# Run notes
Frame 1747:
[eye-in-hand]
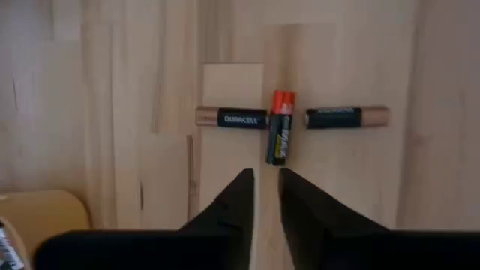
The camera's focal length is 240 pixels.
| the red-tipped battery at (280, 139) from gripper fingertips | 50 mm |
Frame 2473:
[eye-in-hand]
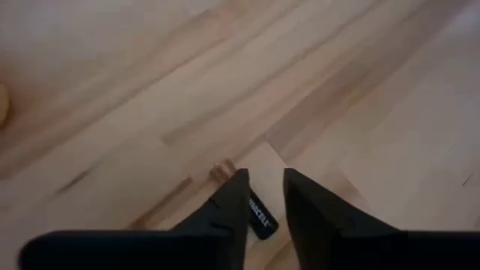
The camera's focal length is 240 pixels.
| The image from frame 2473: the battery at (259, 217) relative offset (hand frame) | 0 mm left, 31 mm down and 13 mm forward |
